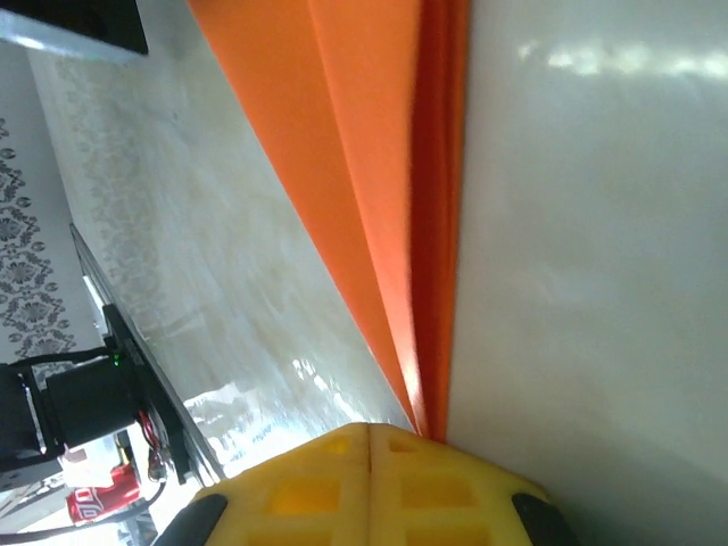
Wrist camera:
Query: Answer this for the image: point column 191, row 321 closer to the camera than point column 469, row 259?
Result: no
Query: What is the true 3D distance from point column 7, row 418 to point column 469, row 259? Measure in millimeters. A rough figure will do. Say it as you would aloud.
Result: three hundred sixty-eight millimetres
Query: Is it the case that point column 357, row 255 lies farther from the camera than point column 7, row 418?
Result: no
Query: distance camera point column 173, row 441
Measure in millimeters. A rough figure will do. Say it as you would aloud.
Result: three hundred seven millimetres
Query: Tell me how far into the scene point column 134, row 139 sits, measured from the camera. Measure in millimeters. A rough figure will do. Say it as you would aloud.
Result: one hundred ninety-nine millimetres
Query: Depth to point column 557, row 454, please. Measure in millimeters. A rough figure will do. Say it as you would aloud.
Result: sixty-one millimetres
